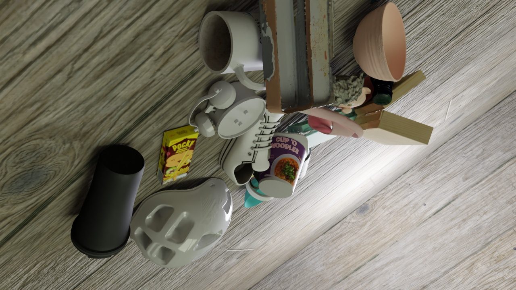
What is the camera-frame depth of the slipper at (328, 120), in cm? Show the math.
Edges: (300, 111), (362, 136)
Physical size across the line of sight ≈ 15.1 cm
Size in pixels = sqrt((362 - 300)^2 + (136 - 111)^2) = 67 px
Focal length ≈ 370 px
Distance = focal length * physical size / size in pixels = 370 * 15.1 / 67 = 83.4 cm
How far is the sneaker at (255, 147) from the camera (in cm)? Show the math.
Edges: (219, 163), (283, 113)
Physical size across the line of sight ≈ 17.8 cm
Size in pixels = sqrt((283 - 219)^2 + (163 - 113)^2) = 81 px
Distance = focal length * physical size / size in pixels = 370 * 17.8 / 81 = 81.3 cm
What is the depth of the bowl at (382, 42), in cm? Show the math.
Edges: (387, 2), (387, 81)
Physical size across the line of sight ≈ 15.8 cm
Size in pixels = 81 - 2 = 79 px
Distance = focal length * physical size / size in pixels = 370 * 15.8 / 79 = 74.0 cm
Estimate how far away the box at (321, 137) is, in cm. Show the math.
Edges: (289, 132), (353, 111)
Physical size across the line of sight ≈ 17.7 cm
Size in pixels = sqrt((353 - 289)^2 + (132 - 111)^2) = 67 px
Distance = focal length * physical size / size in pixels = 370 * 17.7 / 67 = 97.7 cm
